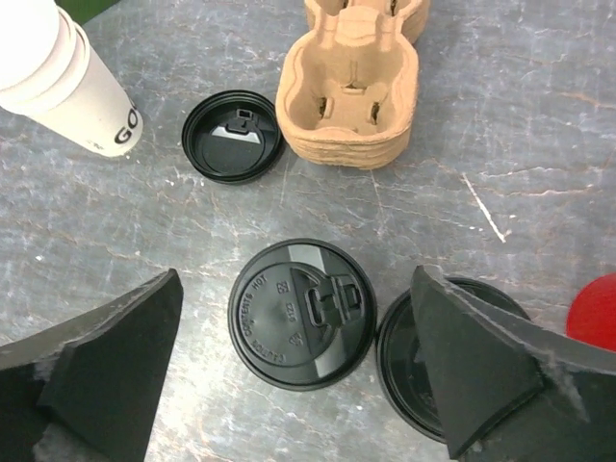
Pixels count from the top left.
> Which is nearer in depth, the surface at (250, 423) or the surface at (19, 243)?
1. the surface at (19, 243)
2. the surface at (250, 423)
2. the surface at (250, 423)
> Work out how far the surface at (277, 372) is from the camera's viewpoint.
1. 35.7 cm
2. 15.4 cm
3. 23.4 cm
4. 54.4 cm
3. 23.4 cm
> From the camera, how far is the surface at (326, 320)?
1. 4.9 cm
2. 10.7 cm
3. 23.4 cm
3. 23.4 cm
